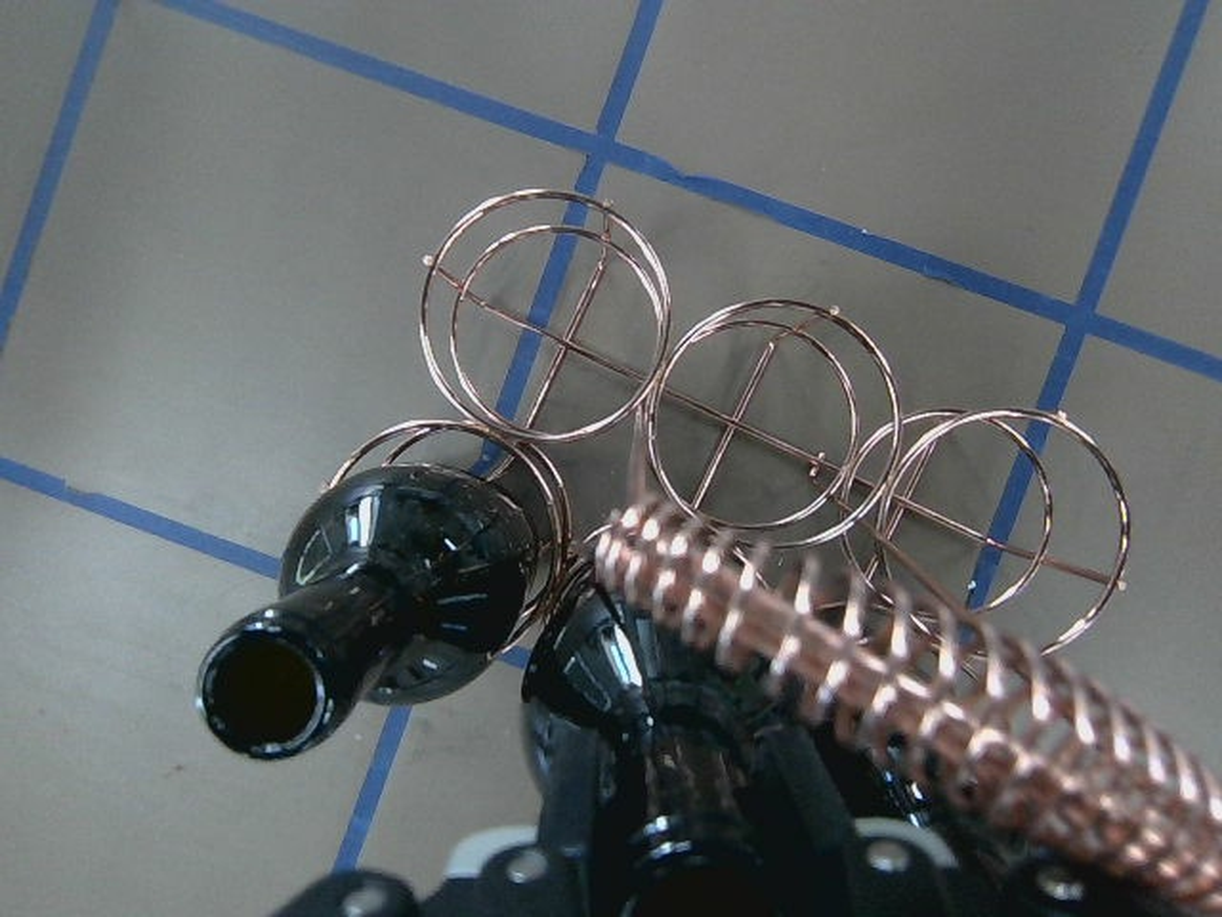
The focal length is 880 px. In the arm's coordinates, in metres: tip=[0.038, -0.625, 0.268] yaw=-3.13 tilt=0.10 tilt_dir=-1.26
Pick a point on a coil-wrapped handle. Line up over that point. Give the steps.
Coil-wrapped handle: at (898, 709)
Where the gripper would land: (682, 784)
Error right in the image ≈ 0.039 m
Error up in the image ≈ 0.013 m
Image right, in the arm's axes = (cos(yaw), sin(yaw)) = (cos(-3.13), sin(-3.13)) = (-1.000, -0.012)
Image up, in the arm's axes = (-sin(yaw), cos(yaw)) = (0.012, -1.000)
Move = error right × image right + error up × image up = 0.039 × (-1.000, -0.012) + 0.013 × (0.012, -1.000) = (-0.039, -0.013) m
Target = tip + move = (0.038, -0.625) + (-0.039, -0.013) = (-0.001, -0.638) m
Distance to move = √((-0.039)² + (-0.013)²) = 0.041 m
Already lined up (within 0.02 m)? 0.041 ≥ 0.02, so no
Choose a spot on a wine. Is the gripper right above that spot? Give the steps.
Wine: at (621, 677)
Where the gripper would land: (682, 784)
Error right in the image ≈ -0.012 m
Error up in the image ≈ 0.011 m
Image right, in the arm's axes = (cos(yaw), sin(yaw)) = (cos(-3.13), sin(-3.13)) = (-1.000, -0.012)
Image up, in the arm's axes = (-sin(yaw), cos(yaw)) = (0.012, -1.000)
Move = error right × image right + error up × image up = -0.012 × (-1.000, -0.012) + 0.011 × (0.012, -1.000) = (0.012, -0.011) m
Target = tip + move = (0.038, -0.625) + (0.012, -0.011) = (0.050, -0.636) m
Distance to move = √(0.012² + (-0.011)²) = 0.016 m
Lined up (within 0.02 m)? 0.016 < 0.02, so yes
